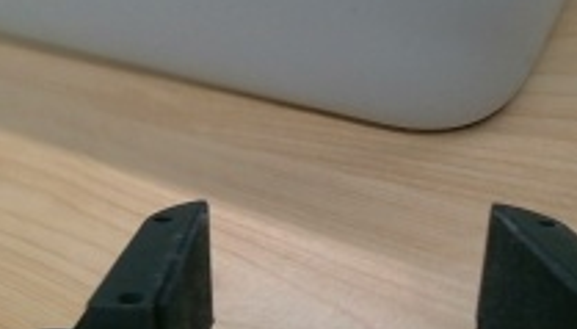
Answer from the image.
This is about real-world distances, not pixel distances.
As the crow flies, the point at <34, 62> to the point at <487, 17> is 7.2 inches.
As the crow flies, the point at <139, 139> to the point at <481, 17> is 4.5 inches.
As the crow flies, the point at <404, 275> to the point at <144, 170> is 3.6 inches.
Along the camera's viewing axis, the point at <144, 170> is 7.5 inches out.
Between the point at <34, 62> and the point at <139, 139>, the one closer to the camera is the point at <139, 139>.
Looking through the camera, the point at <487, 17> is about 5.9 inches away.
